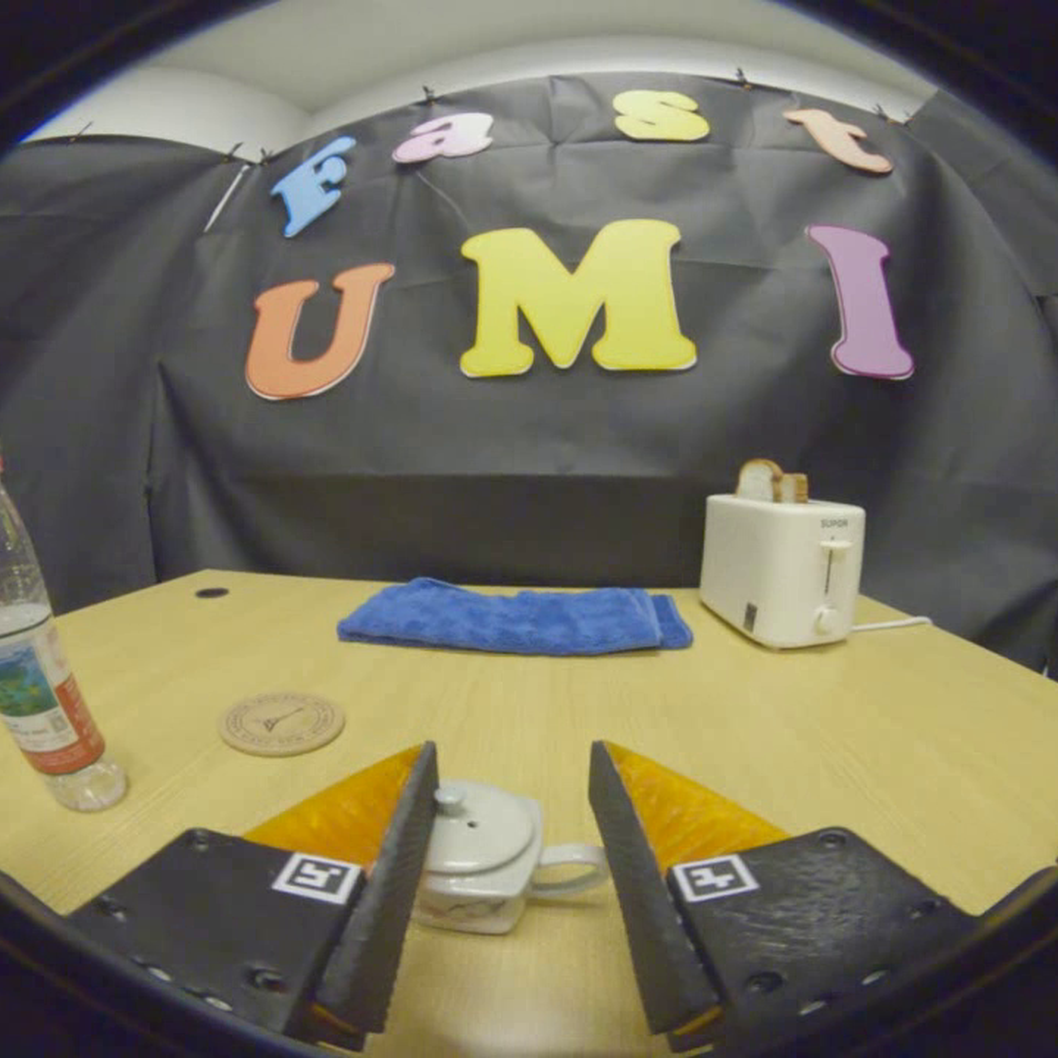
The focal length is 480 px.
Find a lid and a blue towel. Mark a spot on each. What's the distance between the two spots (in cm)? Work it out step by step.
Lid: pixel (485, 825), depth ≈ 13.2 cm
Blue towel: pixel (426, 612), depth ≈ 55.4 cm
Difference in the image plane ≈ 9.2 cm
Depth difference = 55.4 - 13.2 = 42.2 cm
Distance = sqrt(difference in the image plane^2 + depth difference^2) = sqrt(9.2^2 + 42.2^2) = 43.2 cm
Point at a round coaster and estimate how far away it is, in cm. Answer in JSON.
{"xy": [275, 725], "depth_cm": 30.4}
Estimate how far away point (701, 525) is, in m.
0.653
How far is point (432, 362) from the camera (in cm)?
69.7
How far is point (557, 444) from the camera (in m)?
0.671
